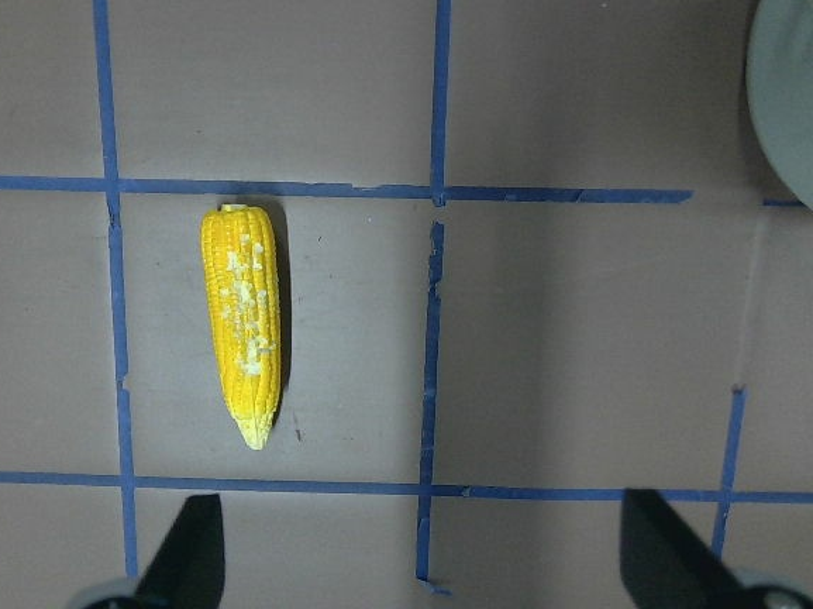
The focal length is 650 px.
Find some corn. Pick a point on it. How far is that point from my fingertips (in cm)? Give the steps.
Where the fingertips would meet: pixel (416, 507), depth ≈ 16.0 cm
Corn: pixel (236, 236), depth ≈ 43.8 cm
Ahead = object depth − fingertip depth = 43.8 − 16.0 = 27.8 cm
Right of the fingertips ≈ -9.9 cm
Down from the fingertips ≈ -8.2 cm
Distance = √(ahead² + right² + down²) = √(27.8² + (-9.9)² + (-8.2)²) = 30.6 cm
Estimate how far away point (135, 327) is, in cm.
49.9
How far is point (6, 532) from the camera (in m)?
0.54
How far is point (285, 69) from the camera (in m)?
0.46
